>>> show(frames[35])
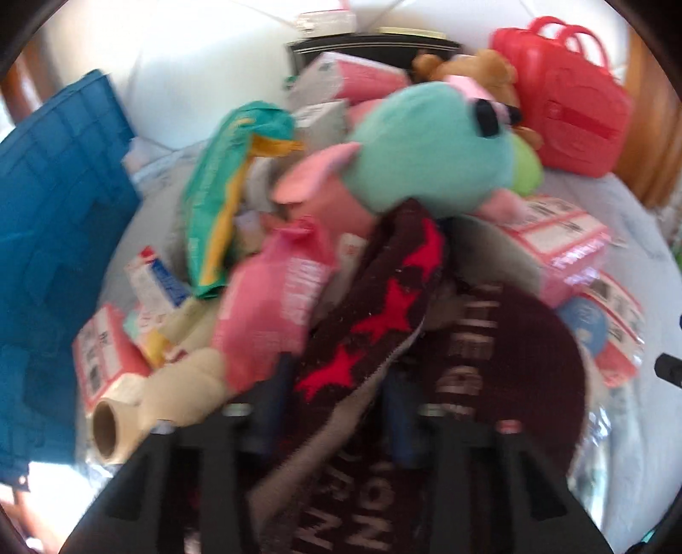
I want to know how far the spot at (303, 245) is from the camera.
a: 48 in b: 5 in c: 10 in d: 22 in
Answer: b
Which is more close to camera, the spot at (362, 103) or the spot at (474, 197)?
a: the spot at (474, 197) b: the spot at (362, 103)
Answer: a
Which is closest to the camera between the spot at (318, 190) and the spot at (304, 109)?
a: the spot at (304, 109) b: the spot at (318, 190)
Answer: b
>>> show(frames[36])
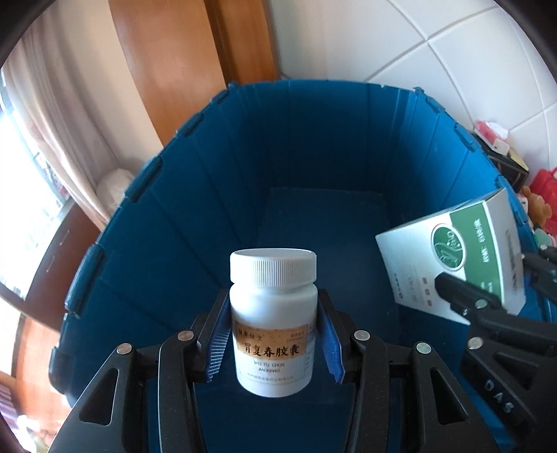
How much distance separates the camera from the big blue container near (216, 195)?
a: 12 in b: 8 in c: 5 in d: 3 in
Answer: a
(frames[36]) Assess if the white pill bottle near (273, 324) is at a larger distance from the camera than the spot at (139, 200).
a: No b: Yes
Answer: a
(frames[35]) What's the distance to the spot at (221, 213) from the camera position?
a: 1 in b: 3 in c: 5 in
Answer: c
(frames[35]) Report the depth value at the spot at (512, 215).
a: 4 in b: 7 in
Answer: a
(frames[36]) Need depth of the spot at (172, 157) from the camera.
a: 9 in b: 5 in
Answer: a
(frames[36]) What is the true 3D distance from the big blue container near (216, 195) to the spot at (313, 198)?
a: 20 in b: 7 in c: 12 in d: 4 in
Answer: c
